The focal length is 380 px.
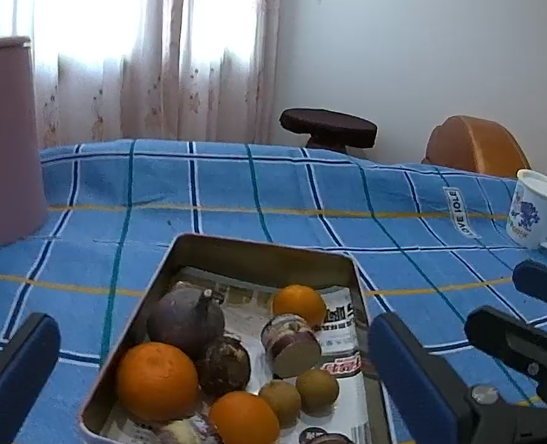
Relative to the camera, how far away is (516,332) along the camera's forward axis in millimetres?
123

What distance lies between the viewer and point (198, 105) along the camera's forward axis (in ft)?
5.789

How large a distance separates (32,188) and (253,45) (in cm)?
207.2

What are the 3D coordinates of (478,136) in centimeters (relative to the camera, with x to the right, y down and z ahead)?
(88.7, -34.5, 138.8)

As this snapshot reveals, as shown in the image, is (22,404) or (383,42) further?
(383,42)

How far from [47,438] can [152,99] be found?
139.2cm

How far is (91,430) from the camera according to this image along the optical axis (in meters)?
0.153

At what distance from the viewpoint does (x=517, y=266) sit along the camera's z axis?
17.9cm

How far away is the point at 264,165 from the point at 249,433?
36.8 centimetres

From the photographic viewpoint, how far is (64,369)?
203 mm

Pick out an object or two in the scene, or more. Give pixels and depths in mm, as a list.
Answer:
- stem (207, 297): 214 mm
- smaller orange (245, 424): 169 mm
- big round orange (157, 380): 177 mm

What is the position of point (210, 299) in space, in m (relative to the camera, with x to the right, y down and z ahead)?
(-0.037, 0.046, 0.216)

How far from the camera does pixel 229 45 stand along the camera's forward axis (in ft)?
6.527

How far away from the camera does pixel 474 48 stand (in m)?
2.117

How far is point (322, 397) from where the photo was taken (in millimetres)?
208

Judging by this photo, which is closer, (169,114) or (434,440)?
(434,440)

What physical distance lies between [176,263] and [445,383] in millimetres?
262

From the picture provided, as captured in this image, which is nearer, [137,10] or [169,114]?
[137,10]
